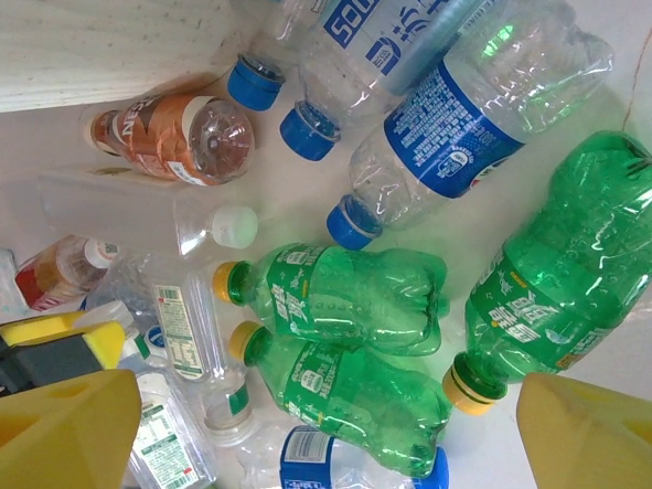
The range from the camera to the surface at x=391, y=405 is 10.4 in.
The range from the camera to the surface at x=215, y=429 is 14.1 in.
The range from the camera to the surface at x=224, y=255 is 12.9 in.
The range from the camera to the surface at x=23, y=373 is 9.9 in.
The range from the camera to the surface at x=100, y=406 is 3.1 in.
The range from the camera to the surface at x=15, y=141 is 18.2 in.
